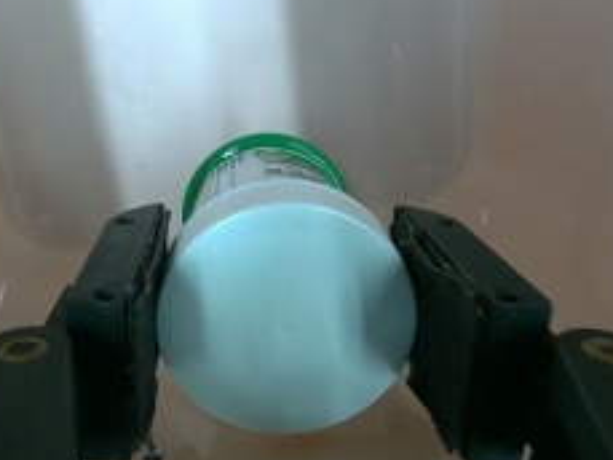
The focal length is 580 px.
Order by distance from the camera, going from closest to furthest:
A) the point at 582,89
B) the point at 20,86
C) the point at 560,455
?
1. the point at 560,455
2. the point at 20,86
3. the point at 582,89

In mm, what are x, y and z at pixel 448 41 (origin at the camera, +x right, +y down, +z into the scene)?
(40, -55, 173)

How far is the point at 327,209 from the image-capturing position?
77 millimetres

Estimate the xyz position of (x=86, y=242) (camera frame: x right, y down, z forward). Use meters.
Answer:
(-0.069, 0.004, 0.177)

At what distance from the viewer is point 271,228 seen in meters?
0.076

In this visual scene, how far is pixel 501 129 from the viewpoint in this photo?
18.7cm

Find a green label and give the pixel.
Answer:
(271, 167)

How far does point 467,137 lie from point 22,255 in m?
0.144

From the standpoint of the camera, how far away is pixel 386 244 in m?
0.080

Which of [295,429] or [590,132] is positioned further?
[590,132]

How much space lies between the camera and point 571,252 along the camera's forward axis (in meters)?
0.210

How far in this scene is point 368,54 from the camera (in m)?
0.171

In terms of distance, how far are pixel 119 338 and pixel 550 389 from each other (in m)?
0.049

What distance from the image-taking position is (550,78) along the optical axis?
184mm

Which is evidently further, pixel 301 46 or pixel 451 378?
pixel 301 46

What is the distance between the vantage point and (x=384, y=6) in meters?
0.166

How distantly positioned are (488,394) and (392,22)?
4.87 inches
